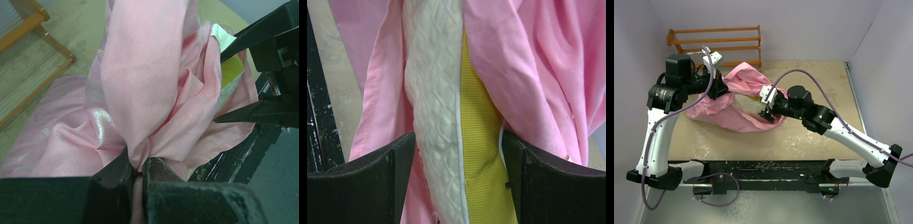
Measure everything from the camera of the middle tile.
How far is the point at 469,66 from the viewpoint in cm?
11.7

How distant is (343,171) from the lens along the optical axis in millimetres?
68

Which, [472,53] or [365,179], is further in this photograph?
[472,53]

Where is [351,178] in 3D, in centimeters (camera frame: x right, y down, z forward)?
(-3.7, 2.2, 6.2)

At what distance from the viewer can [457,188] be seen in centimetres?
11.8

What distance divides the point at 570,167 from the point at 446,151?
7.0cm

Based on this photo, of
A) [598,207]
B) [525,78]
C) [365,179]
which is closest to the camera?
[598,207]

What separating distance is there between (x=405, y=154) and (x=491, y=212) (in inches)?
2.86

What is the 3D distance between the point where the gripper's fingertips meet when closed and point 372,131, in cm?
7.3

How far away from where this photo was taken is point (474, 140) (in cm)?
12.0

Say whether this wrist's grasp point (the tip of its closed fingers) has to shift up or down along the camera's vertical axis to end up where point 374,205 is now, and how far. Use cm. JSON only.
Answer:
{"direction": "down", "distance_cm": 2.3}

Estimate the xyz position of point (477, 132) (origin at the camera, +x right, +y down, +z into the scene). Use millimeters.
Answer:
(12, 12, 121)

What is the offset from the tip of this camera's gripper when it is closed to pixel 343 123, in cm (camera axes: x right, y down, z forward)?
(-25.2, 0.4, 24.7)

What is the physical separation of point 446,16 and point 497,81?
5.2 centimetres

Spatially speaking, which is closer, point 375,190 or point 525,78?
point 375,190

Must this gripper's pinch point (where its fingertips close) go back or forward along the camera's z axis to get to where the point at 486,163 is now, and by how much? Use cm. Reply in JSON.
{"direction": "back", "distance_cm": 2.2}

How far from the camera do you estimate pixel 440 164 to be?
123mm

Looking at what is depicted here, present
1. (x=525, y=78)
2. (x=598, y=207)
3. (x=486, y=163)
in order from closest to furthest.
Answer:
(x=598, y=207) → (x=525, y=78) → (x=486, y=163)

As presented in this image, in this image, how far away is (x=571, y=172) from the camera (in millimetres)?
63

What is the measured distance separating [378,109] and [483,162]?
0.327 ft

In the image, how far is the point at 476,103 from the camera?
0.398 feet

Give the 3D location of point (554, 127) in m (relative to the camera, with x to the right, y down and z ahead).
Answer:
(0.060, 0.008, 0.115)

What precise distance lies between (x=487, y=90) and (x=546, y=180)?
0.07 m

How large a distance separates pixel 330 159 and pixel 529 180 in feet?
1.37

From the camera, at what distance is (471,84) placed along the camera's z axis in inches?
4.69

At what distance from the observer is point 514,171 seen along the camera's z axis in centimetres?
11.5

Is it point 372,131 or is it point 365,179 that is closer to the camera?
point 365,179
